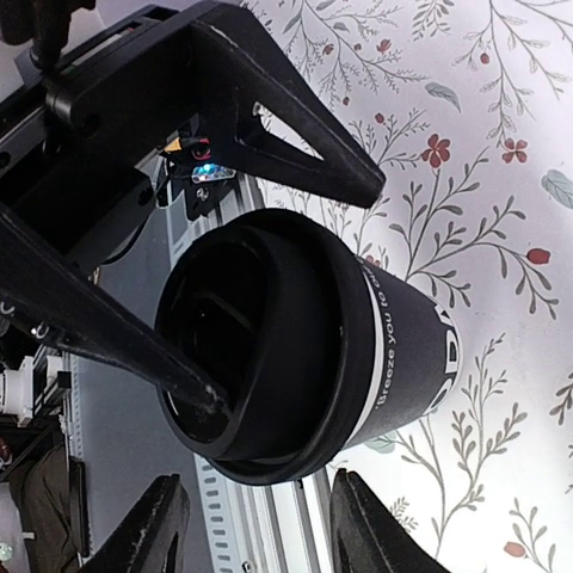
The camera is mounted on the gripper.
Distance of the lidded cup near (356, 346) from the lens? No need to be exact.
about 96 mm
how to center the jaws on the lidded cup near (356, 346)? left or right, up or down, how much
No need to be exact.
right 24 mm, up 32 mm
